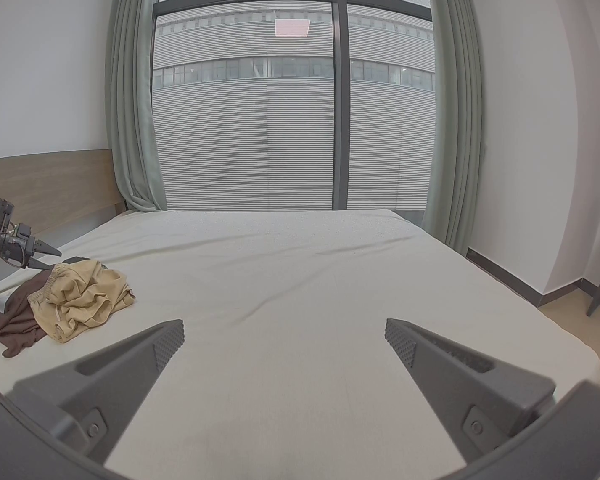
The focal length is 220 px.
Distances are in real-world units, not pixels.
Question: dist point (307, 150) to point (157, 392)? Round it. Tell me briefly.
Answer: Around 1.5 m.

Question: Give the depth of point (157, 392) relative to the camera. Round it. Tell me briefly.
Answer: 0.3 m from the camera.

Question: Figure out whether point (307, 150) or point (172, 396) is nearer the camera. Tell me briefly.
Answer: Should be point (172, 396).

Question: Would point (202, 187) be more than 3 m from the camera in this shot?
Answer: no

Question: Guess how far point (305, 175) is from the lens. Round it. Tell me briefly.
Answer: Around 1.5 m.

